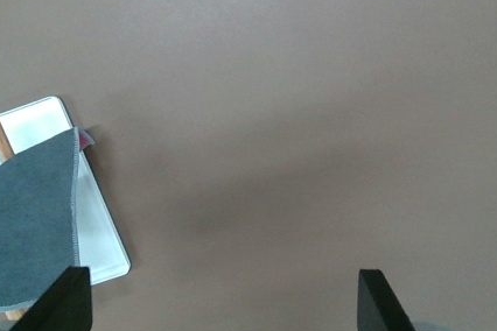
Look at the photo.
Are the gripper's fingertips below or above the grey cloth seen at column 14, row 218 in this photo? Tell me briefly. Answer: The gripper's fingertips appear below the grey cloth seen at column 14, row 218 in the photo.
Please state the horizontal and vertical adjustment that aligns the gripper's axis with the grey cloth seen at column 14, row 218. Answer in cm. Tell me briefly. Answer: Shift 22.6 centimeters left and 7.2 centimeters down.
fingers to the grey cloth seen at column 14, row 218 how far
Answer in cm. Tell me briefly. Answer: Something like 35.9 centimeters.
